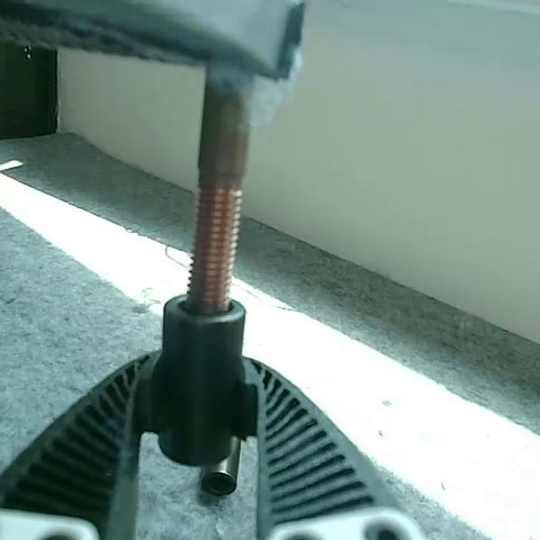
[request] how long the copper hex-head bolt in real life
(in centimeters) No need to be exact.
[reply] about 5 centimetres
[request] In this picture, how far from the camera is the copper hex-head bolt? (in centimeters) No need to be exact.
[reply] about 11 centimetres
